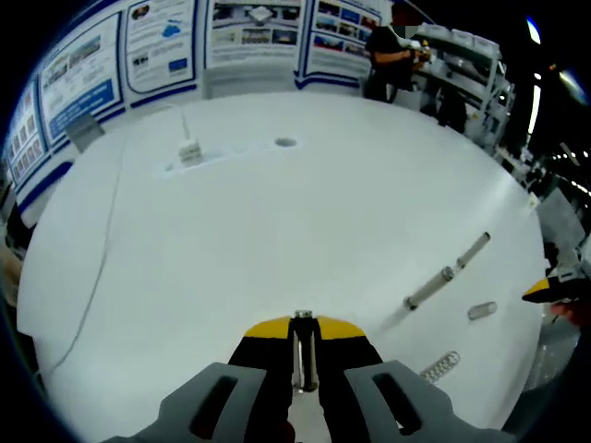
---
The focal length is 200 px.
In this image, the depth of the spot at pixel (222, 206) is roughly 21.7 centimetres.
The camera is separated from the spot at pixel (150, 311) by 12.4 centimetres.
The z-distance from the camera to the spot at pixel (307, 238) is 19.7 centimetres.
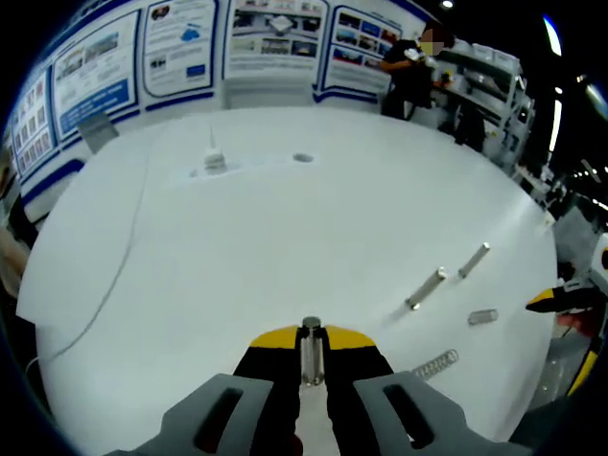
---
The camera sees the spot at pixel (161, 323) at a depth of 13.8 centimetres.
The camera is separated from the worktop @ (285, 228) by 24.3 centimetres.
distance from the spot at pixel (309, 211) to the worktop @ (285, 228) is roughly 4.7 centimetres
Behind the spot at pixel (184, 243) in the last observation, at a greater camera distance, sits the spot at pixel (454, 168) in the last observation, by 34.9 centimetres.
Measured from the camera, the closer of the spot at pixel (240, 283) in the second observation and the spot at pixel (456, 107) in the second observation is the spot at pixel (240, 283) in the second observation.
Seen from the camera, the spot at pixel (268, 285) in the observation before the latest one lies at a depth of 15.9 centimetres.
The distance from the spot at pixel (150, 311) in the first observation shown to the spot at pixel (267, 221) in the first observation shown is 15.0 centimetres.
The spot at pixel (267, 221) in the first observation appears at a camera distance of 20.6 centimetres.
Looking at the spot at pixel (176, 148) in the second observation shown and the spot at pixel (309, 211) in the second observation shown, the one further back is the spot at pixel (176, 148) in the second observation shown.
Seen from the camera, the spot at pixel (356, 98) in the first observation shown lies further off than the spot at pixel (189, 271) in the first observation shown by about 73.1 centimetres.
